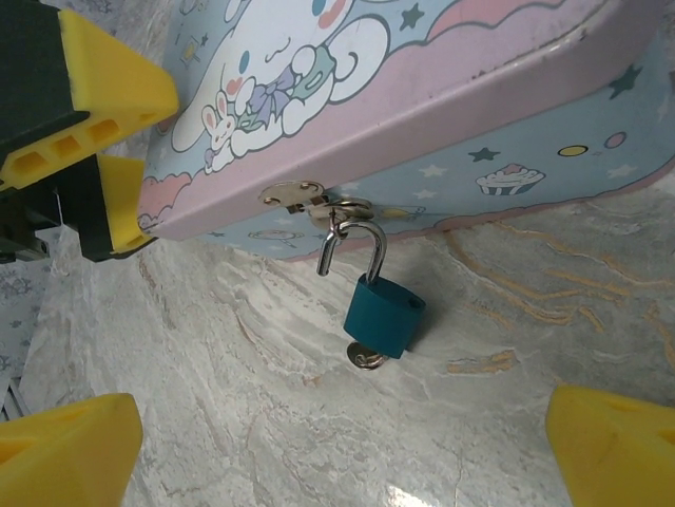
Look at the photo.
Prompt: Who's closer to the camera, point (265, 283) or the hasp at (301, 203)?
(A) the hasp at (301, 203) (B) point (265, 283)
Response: (A)

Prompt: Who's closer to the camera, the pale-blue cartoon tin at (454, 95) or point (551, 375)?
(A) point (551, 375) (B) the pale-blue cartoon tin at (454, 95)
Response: (B)

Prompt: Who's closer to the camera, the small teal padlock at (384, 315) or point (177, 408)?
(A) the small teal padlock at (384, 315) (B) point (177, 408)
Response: (A)

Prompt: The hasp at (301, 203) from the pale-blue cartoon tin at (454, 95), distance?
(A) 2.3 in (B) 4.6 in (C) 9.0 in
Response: (A)

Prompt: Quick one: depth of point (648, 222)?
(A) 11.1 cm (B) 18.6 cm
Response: (A)

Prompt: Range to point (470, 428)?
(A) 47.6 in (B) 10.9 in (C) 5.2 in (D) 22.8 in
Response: (C)

